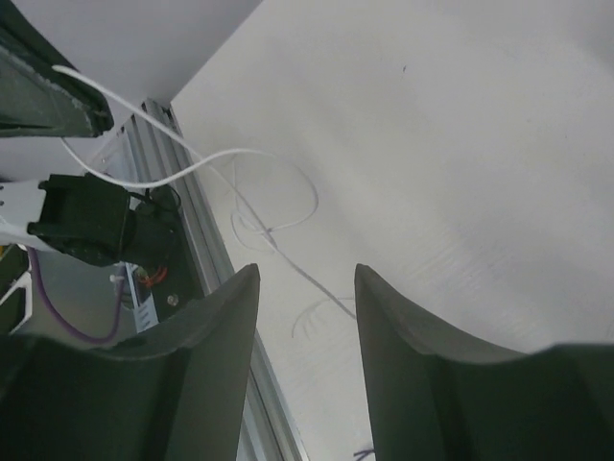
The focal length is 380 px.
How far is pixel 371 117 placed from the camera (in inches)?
14.90

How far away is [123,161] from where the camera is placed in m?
0.631

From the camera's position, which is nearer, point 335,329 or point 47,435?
point 47,435

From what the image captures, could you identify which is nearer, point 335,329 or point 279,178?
point 335,329

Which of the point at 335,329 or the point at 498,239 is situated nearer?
the point at 498,239

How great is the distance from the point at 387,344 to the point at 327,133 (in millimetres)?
341

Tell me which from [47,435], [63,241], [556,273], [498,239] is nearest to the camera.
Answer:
[47,435]

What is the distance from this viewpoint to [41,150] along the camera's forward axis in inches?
25.15

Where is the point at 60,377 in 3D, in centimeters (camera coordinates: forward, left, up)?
(3.9, 2.6, -1.5)

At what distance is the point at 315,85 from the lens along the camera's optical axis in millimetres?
438

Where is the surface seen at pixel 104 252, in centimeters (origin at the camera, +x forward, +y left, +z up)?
(38.1, 20.9, -1.7)

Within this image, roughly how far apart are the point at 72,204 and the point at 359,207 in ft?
0.920

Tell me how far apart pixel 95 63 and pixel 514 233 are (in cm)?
62.4

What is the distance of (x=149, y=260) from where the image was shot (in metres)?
0.442

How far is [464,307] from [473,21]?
267mm

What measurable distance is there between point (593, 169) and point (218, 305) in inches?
11.12

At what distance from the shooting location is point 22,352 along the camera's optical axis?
0.034m

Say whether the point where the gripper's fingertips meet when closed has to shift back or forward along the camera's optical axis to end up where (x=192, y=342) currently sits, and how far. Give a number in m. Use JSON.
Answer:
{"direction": "back", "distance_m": 0.073}

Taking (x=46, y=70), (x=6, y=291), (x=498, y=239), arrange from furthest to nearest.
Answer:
(x=6, y=291), (x=498, y=239), (x=46, y=70)

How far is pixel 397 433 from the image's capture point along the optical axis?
0.270ft

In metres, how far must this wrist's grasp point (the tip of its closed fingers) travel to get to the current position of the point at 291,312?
0.219

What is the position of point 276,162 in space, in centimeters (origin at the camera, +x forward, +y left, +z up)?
(43.4, 3.6, 8.4)

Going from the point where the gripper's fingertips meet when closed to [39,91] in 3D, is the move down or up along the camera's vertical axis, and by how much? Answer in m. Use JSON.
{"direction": "up", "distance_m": 0.068}

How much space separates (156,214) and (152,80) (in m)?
0.297

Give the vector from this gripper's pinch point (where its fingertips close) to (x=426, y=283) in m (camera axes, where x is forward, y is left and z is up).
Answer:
(0.149, -0.096, -0.021)

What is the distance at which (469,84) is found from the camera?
331mm

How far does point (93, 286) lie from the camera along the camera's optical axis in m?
0.567
